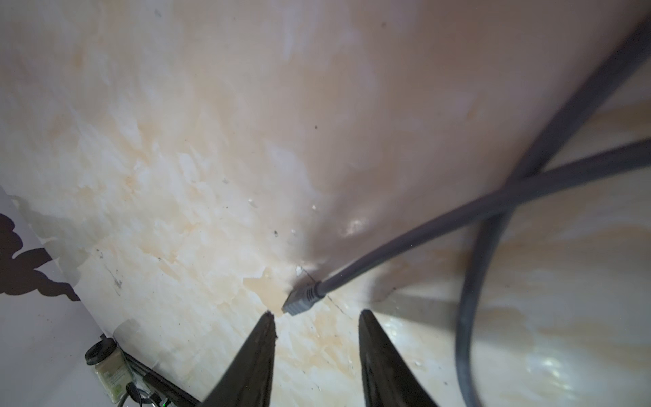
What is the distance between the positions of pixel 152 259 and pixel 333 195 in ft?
0.636

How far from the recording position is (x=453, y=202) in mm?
68

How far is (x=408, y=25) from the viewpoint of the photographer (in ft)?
0.188

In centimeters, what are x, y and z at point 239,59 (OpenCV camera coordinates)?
(-2.9, -4.7, 8.3)

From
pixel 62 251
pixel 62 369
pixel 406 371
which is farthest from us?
pixel 62 369

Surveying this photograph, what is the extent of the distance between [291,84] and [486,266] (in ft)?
0.271

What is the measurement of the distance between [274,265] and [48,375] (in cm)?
68.1

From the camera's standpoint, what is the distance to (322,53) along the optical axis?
6.9cm

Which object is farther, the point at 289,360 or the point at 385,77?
the point at 289,360

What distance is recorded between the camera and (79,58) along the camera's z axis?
13.1 cm

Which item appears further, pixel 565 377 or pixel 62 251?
pixel 62 251

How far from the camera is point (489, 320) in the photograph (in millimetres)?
77

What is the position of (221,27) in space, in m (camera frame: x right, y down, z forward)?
(-0.034, -0.056, 0.082)

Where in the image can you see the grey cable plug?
(298,303)

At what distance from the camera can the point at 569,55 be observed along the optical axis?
0.155 feet

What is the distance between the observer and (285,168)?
93 mm

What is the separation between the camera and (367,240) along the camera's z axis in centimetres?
8.8

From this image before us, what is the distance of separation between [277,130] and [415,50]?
0.167ft
